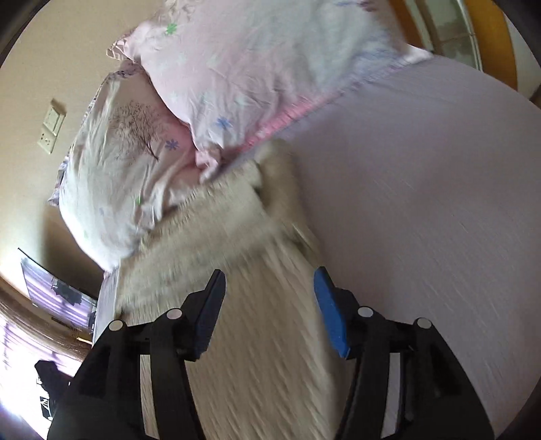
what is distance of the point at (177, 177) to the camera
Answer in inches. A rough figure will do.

Approximately 14 in.

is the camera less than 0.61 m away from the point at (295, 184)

Yes.

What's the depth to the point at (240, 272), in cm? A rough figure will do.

Approximately 23 cm.

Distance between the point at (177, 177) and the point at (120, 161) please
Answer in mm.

Approximately 135 mm.

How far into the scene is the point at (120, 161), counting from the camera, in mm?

Approximately 323 mm.

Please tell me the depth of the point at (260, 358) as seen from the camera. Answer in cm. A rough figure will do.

Approximately 16 cm.

